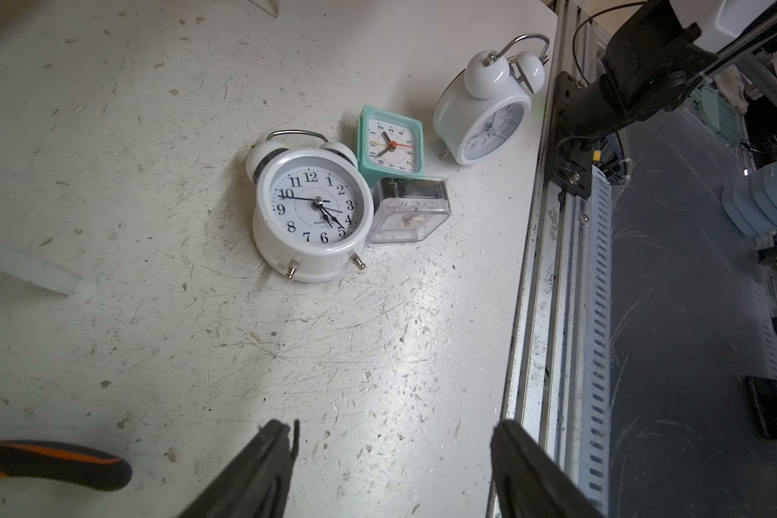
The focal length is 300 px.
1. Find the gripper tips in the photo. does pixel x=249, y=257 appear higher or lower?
In the photo, pixel x=249, y=257 appears higher than the gripper tips.
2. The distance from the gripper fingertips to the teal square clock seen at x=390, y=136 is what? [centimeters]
That's about 23.8 cm.
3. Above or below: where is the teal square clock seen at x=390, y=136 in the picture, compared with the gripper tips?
In the picture, the teal square clock seen at x=390, y=136 is above the gripper tips.
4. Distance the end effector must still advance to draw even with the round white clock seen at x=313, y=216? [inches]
Approx. 5.5 in.
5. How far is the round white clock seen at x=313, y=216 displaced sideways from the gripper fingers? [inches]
2.2 in to the left.
